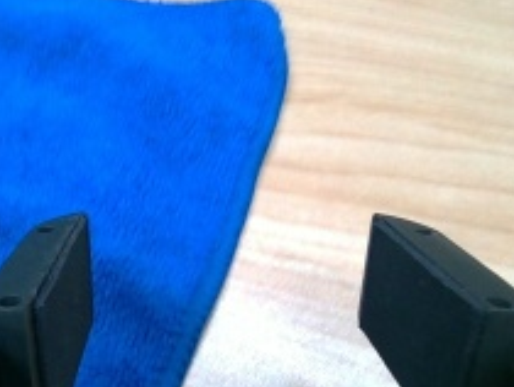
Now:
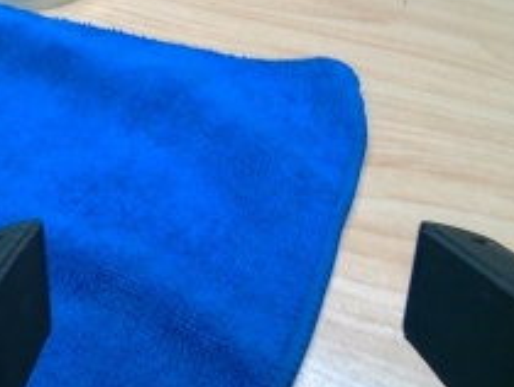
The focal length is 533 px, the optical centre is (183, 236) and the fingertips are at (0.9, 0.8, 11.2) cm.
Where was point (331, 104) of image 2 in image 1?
[250, 42]
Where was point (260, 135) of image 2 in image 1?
[173, 76]
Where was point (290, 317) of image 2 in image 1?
[201, 259]
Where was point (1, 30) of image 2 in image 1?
out of view
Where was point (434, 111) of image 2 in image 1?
[359, 44]
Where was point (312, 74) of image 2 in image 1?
[230, 13]
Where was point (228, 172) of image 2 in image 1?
[138, 116]
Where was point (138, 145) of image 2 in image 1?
[45, 96]
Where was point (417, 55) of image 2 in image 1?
out of view
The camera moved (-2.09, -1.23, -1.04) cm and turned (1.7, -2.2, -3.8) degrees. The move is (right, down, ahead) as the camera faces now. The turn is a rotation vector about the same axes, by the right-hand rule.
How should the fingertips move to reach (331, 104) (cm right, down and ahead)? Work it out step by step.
In image 1: (250, 42)
Lens distortion: small
Corrected for the turn = (250, 42) rotated by (-1.7, 2.2, 3.8) degrees = (282, 64)
Parallax in x = 282 - 331 = -49 px
Pixels from centre = 282 - 183 = 99 px
Depth = (focal length * move right - pixels from centre * move ahead) / parallax = (533 * (-2.09) - 99 * (-1.04)) / (-49) = (-1113.97 - (-102.96)) / (-49) = -1011.01 / (-49) = 20.6 cm
Right of the camera = (x - centre x) * depth / focal length = (331 - 183) * 20.6 / 533 = 5.7 cm
Down from the camera = (y - centre y) * depth / focal length = (104 - 236) * 20.6 / 533 = -5.1 cm
Offset = (right, down, depth) - fingertips = (5.7, -5.1, 20.6) - (0.9, 0.8, 11.2) = (4.8, -5.9, 9.4) cm
Between the fingers? no
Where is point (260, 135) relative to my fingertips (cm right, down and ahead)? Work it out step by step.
In image 1: (173, 76)
Lens distortion: small
Corrected for the turn = (173, 76) rotated by (-1.7, 2.2, 3.8) degrees = (203, 93)
Parallax in x = 203 - 260 = -57 px
Pixels from centre = 203 - 183 = 20 px
Depth = (focal length * move right - pixels from centre * move ahead) / parallax = (533 * (-2.09) - 20 * (-1.04)) / (-57) = (-1113.97 - (-20.8)) / (-57) = -1093.17 / (-57) = 19.2 cm
Right of the camera = (x - centre x) * depth / focal length = (260 - 183) * 19.2 / 533 = 2.8 cm
Down from the camera = (y - centre y) * depth / focal length = (135 - 236) * 19.2 / 533 = -3.6 cm
Offset = (right, down, depth) - fingertips = (2.8, -3.6, 19.2) - (0.9, 0.8, 11.2) = (1.9, -4.4, 8.0) cm
Between the fingers? no
